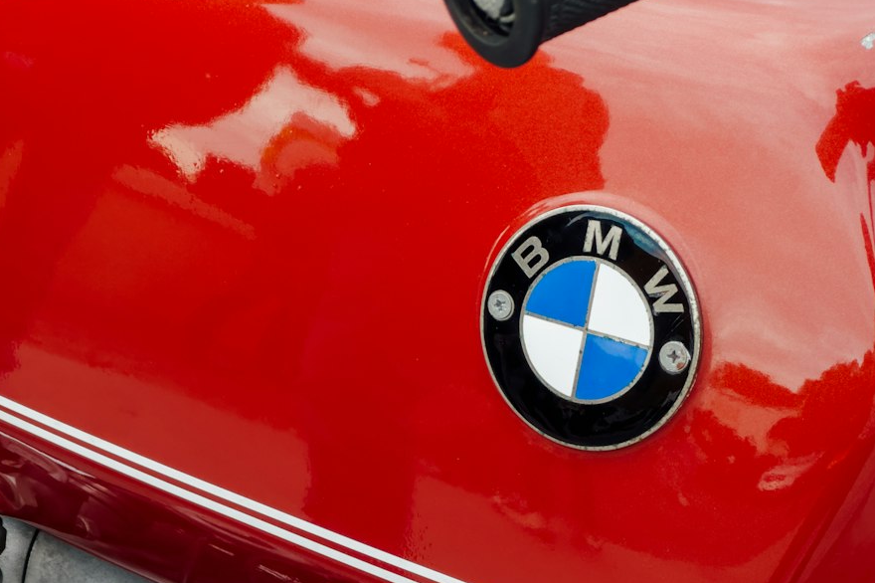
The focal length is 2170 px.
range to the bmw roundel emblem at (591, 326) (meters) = 0.58
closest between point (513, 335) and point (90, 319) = point (513, 335)
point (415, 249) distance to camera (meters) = 0.62
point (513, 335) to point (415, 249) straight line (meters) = 0.04
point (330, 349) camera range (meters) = 0.64
